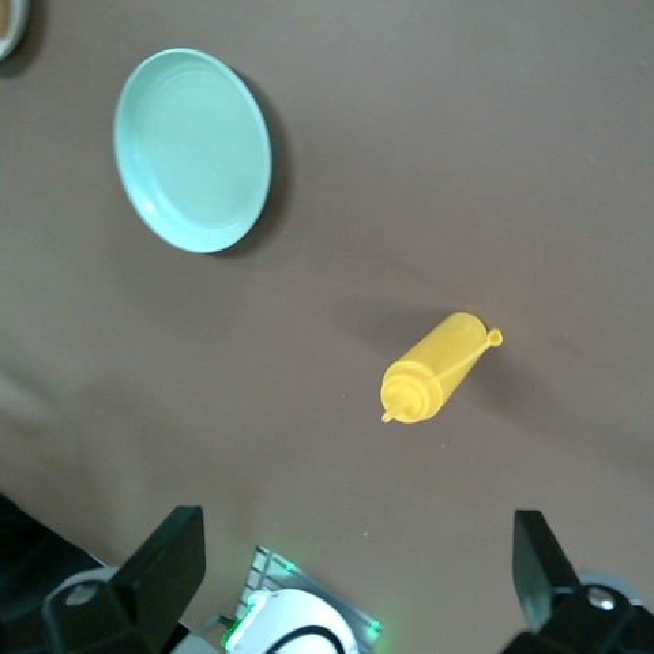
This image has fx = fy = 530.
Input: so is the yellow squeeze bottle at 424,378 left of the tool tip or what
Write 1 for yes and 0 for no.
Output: 0
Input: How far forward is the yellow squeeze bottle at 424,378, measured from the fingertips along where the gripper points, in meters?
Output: 0.210 m
